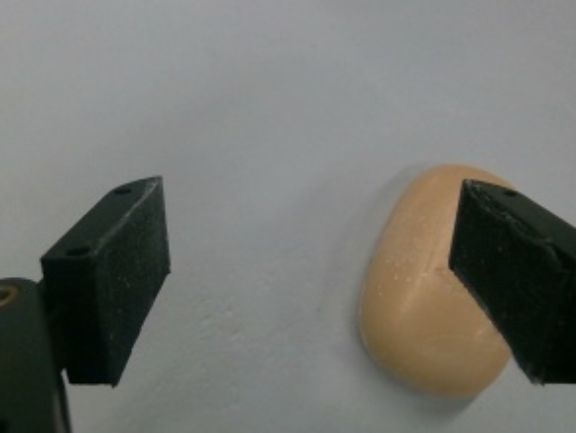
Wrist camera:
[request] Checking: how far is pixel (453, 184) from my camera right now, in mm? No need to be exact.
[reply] Depth: 171 millimetres.
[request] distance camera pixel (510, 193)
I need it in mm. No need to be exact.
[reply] Pixel (510, 193) sits about 99 millimetres away.
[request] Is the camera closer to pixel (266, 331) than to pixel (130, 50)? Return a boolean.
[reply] True
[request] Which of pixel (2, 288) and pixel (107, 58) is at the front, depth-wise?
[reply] Pixel (2, 288) is closer to the camera.
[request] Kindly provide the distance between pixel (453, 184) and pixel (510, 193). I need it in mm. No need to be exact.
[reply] Roughly 75 millimetres.
